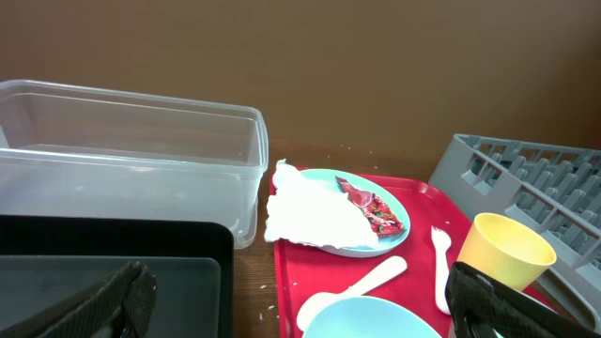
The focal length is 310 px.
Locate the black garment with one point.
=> I can't spot any black garment.
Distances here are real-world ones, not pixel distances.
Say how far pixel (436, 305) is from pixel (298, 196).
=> 198 mm
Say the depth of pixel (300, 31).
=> 540 mm
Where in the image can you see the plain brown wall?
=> (377, 65)
